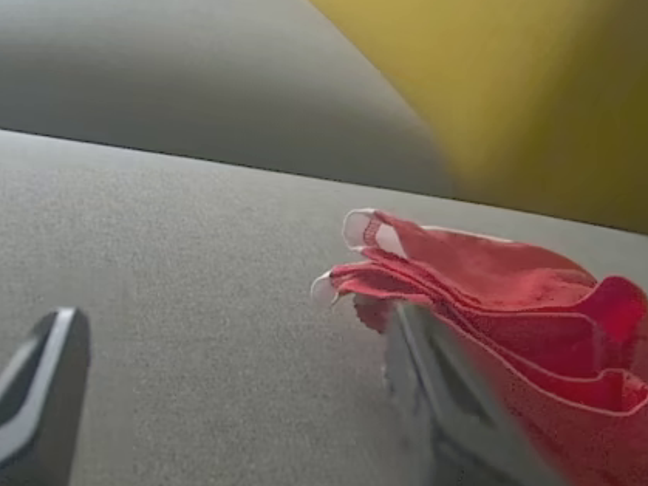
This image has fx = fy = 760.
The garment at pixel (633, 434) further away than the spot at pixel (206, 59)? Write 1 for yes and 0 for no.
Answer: 0
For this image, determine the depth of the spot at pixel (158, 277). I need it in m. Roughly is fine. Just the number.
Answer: 0.32
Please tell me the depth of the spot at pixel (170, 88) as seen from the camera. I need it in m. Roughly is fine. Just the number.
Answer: 0.62
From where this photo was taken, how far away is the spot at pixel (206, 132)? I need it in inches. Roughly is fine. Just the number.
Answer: 25
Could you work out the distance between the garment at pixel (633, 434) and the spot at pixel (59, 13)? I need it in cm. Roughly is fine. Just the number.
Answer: 56
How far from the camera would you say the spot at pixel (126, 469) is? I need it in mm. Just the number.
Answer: 233
